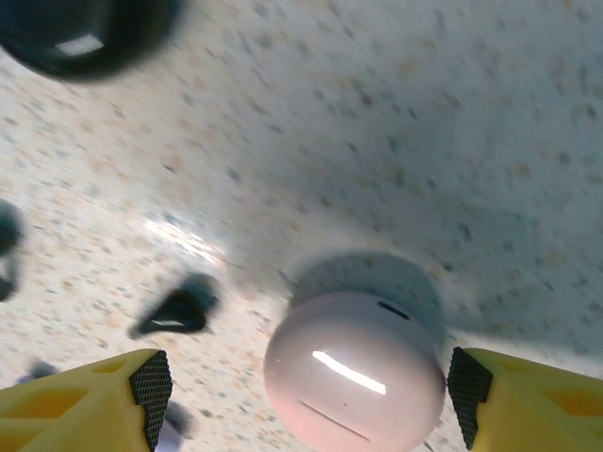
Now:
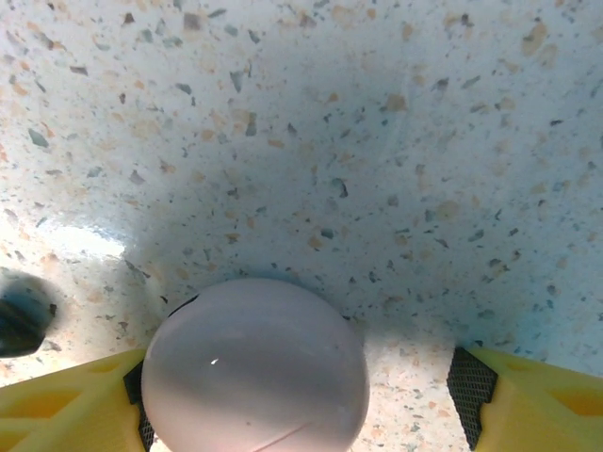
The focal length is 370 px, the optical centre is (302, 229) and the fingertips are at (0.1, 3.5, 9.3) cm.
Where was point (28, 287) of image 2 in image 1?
[200, 282]
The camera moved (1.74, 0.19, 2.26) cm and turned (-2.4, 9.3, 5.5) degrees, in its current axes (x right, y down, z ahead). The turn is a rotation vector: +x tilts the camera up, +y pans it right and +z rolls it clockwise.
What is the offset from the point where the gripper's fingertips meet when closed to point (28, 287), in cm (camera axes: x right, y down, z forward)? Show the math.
Match in image 1: (200, 282)
Lens distortion: small
Without the rotation = (200, 282) rotated by (2.4, -9.3, -5.5) degrees = (138, 282)
Shift in x = 138 − 28 = 110 px
Pixels from centre = 138 − 302 = -164 px
Depth = (focal length × move right − pixels from centre × move ahead) / shift = (370 × 1.74 − (-164) × 2.26) / 110 = (643.8 − (-370.64)) / 110 = 1014.44 / 110 = 9.2 cm
Right of the camera = (x − centre x) × depth / focal length = (28 − 302) × 9.2 / 370 = -6.8 cm
Down from the camera = (y − centre y) × depth / focal length = (287 − 229) × 9.2 / 370 = 1.4 cm
From the fingertips = (right, down, depth) − fingertips = (-6.8, 1.4, 9.2) − (0.1, 3.5, 9.3) = (-6.9, -2.1, -0.1) cm
Would closing now pinch that exact spot? no
